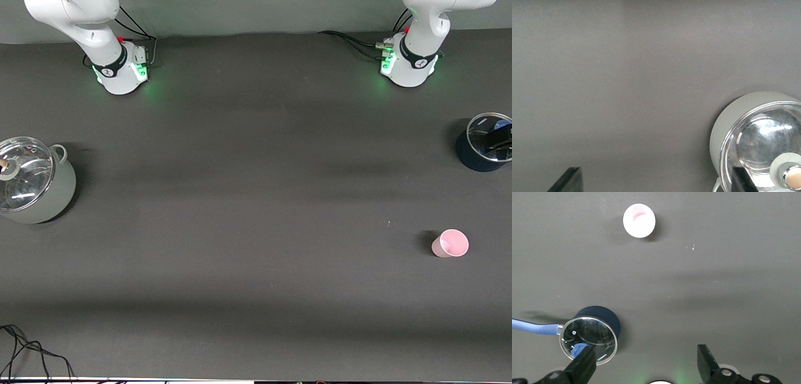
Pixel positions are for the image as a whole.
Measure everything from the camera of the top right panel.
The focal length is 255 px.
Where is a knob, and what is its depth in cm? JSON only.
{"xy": [796, 176], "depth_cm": 42.2}
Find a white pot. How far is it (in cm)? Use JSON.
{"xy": [732, 125], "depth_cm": 49.0}
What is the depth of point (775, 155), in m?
0.58
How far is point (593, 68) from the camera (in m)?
0.60
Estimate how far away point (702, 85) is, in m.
0.60
